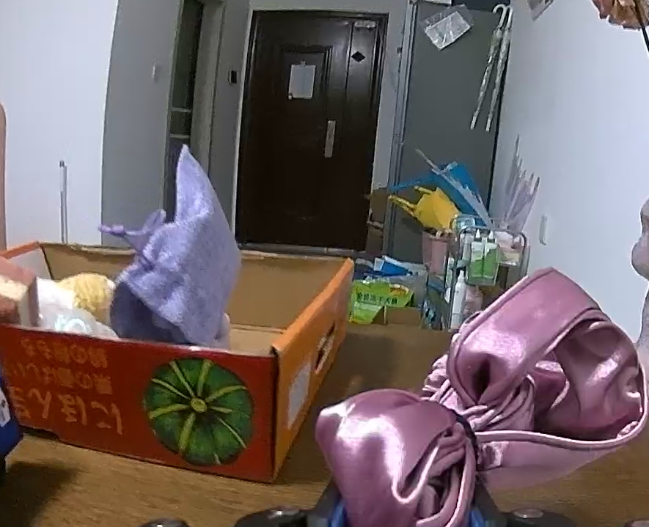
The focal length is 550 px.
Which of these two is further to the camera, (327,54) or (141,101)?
(327,54)

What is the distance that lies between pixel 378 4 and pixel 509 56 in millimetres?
2188

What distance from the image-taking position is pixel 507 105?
2.587 meters

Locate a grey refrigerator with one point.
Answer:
(453, 102)

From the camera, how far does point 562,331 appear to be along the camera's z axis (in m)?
0.134

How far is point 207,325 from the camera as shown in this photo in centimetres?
27.2

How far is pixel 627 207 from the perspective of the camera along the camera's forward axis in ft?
3.345

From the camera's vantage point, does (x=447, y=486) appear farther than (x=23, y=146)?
No

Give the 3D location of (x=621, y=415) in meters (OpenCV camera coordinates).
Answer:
(0.086, 0.043, 0.138)

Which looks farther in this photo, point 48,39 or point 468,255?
point 48,39

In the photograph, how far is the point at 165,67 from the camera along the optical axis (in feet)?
10.552

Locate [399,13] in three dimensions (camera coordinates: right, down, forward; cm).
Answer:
(56.8, -221.0, 440.2)

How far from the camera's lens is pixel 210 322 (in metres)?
0.274

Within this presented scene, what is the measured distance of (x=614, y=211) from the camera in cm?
109.4

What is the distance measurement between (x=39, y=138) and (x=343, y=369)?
2857 millimetres

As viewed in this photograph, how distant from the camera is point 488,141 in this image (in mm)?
2831

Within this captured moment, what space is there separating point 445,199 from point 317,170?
2404 millimetres

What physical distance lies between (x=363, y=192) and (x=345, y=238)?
0.444m

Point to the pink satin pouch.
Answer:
(479, 418)

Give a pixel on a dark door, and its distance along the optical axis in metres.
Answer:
(316, 128), 4.714 metres
